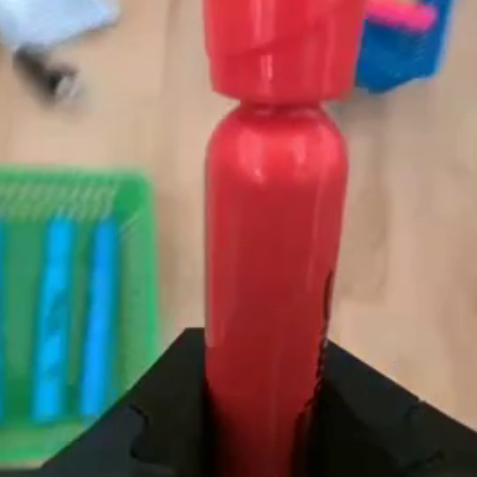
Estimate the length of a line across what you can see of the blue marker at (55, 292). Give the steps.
True size ≈ 12.0 cm
Edges: (47, 421), (61, 217)
Size in the image = √((61 − 47)² + (421 − 217)²) = 204 px
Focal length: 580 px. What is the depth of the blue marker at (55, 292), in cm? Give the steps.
Depth = focal length × true size ÷ size in the image = 580 × 12.0 ÷ 204 = 34.1 cm
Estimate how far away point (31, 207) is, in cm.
34.2
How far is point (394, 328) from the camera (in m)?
0.424
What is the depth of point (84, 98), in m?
0.395
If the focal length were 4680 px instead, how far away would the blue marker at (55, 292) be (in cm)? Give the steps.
Depth = focal length × true size ÷ size in the image = 4680 × 12.0 ÷ 204 = 275.3 cm
